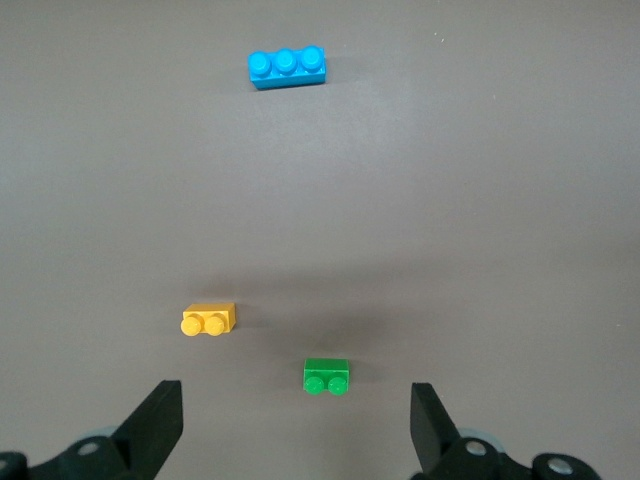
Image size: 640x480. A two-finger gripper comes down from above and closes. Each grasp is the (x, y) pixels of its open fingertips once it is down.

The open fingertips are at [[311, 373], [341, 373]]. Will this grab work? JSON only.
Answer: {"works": false, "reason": "too_narrow"}

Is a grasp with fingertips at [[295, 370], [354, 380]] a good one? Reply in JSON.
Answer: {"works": true}

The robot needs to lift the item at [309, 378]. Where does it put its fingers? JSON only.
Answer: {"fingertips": [[299, 370], [350, 379]]}

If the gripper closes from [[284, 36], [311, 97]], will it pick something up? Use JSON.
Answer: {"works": true}

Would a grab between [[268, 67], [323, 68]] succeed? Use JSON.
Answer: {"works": false, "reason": "too_narrow"}

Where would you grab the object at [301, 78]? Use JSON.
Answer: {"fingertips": [[292, 44], [296, 91]]}

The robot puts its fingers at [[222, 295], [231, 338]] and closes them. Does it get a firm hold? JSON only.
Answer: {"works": true}

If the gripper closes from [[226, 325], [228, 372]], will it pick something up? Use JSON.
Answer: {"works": false, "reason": "finger_hits_object"}

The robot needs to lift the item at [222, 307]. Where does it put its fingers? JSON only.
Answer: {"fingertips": [[180, 323], [240, 304]]}

